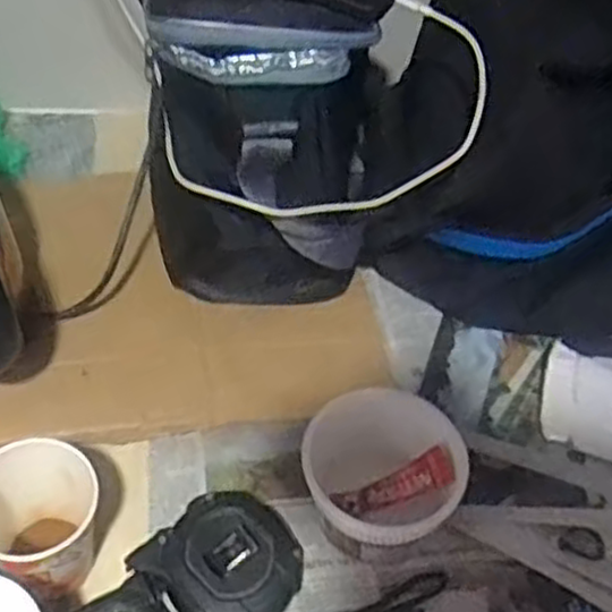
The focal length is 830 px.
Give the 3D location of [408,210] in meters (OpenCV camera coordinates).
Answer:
(0.079, -0.074, 0.647)

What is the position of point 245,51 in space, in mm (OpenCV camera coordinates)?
(-35, -145, 469)

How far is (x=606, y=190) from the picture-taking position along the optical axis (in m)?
0.608

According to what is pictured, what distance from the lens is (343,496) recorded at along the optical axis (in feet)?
1.764

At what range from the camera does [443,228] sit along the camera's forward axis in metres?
0.646

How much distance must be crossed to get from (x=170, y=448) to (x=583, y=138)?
0.365 m

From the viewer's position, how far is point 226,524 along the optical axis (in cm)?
49.2

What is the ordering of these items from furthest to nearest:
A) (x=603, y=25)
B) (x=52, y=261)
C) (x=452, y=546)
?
(x=52, y=261), (x=603, y=25), (x=452, y=546)

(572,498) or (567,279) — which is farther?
(567,279)

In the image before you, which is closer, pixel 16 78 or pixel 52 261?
pixel 52 261

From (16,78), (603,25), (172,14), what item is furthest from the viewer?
(16,78)

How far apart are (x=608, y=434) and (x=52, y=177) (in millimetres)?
506

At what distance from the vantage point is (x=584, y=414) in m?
0.590

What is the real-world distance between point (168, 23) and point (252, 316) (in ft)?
0.791

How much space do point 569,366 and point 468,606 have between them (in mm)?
197

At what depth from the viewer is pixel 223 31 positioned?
464mm

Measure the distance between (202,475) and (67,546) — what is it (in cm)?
12.9

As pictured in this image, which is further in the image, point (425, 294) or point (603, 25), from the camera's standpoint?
point (425, 294)

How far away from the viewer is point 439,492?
1.614 feet

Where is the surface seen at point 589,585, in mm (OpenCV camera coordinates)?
(176, 174, 528)

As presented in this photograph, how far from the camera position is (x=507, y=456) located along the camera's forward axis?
56.6 cm

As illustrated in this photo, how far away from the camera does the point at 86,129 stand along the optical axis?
78.8 centimetres

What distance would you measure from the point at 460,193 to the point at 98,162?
1.111ft
